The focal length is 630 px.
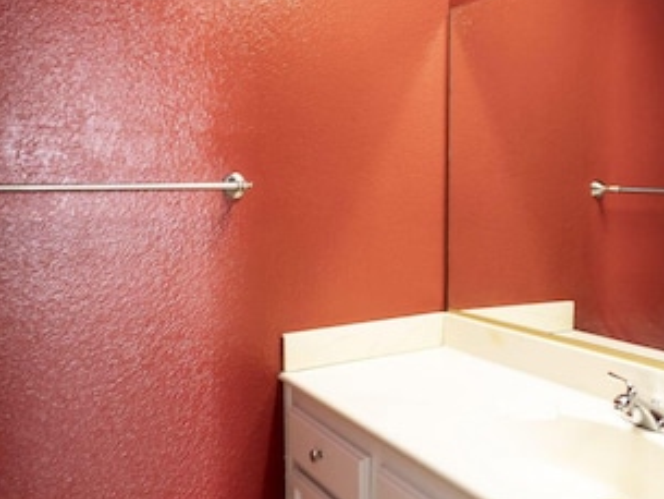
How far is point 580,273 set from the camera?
1572mm

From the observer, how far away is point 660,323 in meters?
1.37

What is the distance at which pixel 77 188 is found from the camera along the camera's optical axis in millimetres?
1317

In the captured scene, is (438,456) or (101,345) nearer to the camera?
(438,456)

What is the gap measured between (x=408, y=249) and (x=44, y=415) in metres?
1.00

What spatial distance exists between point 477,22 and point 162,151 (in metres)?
0.95

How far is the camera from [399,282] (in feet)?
5.92

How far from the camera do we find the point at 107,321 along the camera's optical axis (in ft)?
4.65

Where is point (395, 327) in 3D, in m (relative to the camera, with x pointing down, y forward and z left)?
(0.22, 1.79, -0.18)

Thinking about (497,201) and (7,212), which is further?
(497,201)

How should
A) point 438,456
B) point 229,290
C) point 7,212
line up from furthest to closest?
point 229,290, point 7,212, point 438,456

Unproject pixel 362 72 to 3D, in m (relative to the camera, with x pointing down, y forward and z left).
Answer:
(-0.49, 1.69, -0.09)

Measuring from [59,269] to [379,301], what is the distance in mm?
832

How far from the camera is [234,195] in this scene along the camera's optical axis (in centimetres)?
152

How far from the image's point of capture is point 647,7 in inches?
52.9

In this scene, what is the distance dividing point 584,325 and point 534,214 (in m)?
0.33

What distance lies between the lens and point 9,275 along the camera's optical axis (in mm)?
1317

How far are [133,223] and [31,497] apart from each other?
24.0 inches

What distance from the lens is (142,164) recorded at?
1.42 metres

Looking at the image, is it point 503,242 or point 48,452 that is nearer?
point 48,452

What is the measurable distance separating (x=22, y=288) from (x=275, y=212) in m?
0.59

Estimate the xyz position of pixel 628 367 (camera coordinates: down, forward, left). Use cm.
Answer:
(24, 132, -63)

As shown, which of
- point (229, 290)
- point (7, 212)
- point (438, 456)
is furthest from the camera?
point (229, 290)
